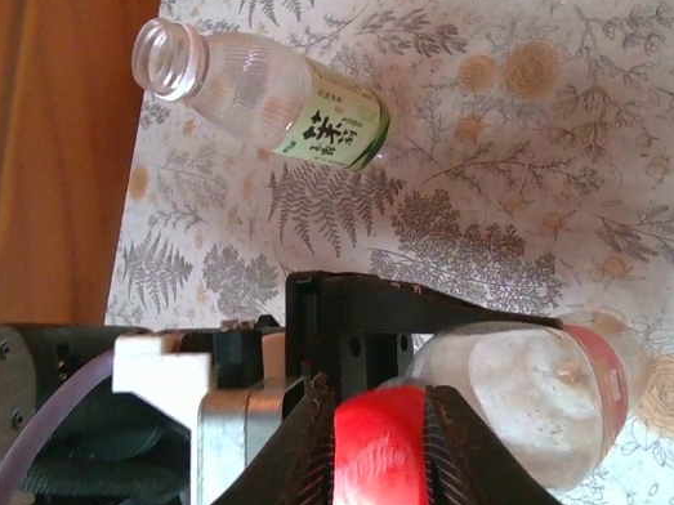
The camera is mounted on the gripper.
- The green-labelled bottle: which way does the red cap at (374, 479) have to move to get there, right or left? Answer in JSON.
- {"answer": "left"}
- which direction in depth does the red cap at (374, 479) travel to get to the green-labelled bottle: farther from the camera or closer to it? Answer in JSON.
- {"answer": "farther"}
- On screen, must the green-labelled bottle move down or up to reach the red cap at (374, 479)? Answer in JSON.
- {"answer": "down"}
